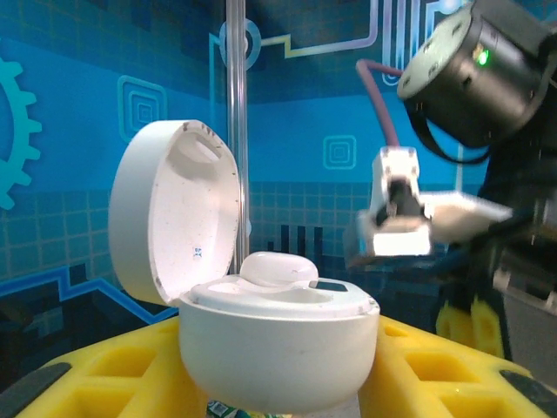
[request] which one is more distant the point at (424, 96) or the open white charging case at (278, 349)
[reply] The farther one is the point at (424, 96).
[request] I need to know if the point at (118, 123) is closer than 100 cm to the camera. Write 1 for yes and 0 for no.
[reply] 1
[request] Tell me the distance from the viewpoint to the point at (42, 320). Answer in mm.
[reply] Its depth is about 457 mm.
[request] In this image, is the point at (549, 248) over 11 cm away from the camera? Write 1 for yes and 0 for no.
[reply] 1
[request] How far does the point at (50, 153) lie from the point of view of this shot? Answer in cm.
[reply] Depth: 46.2 cm.
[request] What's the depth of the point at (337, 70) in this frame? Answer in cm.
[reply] 74.7 cm or so.
